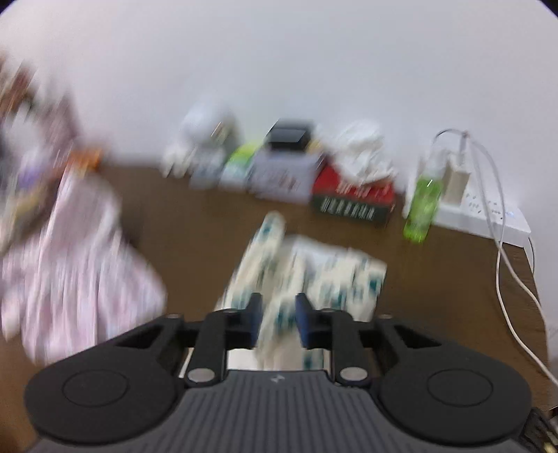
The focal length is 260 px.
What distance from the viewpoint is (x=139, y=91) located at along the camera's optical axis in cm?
44.4

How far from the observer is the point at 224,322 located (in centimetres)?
8.7

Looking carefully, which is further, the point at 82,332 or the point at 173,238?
the point at 173,238

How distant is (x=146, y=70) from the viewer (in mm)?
401

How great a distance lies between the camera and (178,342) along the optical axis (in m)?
0.078

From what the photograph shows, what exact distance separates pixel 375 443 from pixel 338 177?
1.109 ft

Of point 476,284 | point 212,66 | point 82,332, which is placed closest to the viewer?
point 82,332

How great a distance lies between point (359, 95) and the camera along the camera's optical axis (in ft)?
1.006

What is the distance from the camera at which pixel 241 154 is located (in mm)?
406

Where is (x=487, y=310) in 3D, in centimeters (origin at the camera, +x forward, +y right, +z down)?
(20.7, 22.3, 7.8)

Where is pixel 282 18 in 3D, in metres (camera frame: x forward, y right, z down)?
(0.265, 0.004, -0.301)

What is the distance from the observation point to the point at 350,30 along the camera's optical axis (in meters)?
0.247

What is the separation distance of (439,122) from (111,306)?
0.455 m

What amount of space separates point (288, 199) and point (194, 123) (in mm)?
193

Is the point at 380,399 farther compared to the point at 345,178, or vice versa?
the point at 345,178

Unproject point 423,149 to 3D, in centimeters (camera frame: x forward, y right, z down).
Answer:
(31.1, 20.1, -12.3)

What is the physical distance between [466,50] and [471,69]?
2.5 centimetres

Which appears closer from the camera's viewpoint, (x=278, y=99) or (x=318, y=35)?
(x=318, y=35)

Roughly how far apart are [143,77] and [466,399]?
620 millimetres

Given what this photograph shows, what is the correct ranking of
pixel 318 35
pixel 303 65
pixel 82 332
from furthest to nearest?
pixel 303 65, pixel 318 35, pixel 82 332

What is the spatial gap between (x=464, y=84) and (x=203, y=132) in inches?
15.20

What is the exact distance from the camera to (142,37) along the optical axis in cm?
34.8

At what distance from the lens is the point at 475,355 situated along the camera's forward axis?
2.08 inches
